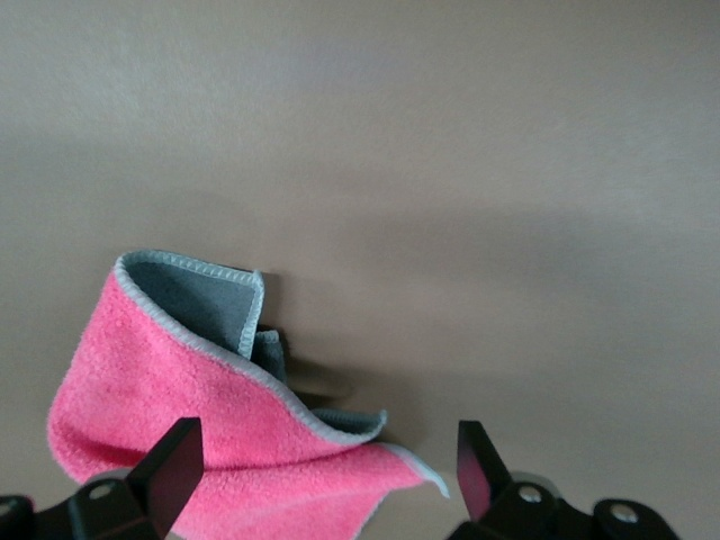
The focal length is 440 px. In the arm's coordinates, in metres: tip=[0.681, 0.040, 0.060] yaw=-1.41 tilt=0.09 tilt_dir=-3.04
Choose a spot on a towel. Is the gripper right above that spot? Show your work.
Towel: at (173, 348)
Going straight down, the gripper lands at: (341, 364)
Error right in the image ~ -0.070 m
Error up in the image ~ 0.024 m
Image right, in the arm's axes = (cos(yaw), sin(yaw)) = (cos(-1.41), sin(-1.41)) = (0.160, -0.987)
Image up, in the arm's axes = (-sin(yaw), cos(yaw)) = (0.987, 0.160)
Move = error right * image right + error up * image up = -0.070 * (0.160, -0.987) + 0.024 * (0.987, 0.160) = (0.012, 0.073) m
New position = tip + move = (0.681, 0.040) + (0.012, 0.073) = (0.693, 0.113) m
Length of the move = sqrt(0.012**2 + 0.073**2) = 0.074 m
Lined up (within 0.02 m)? 0.074 >= 0.02, so no
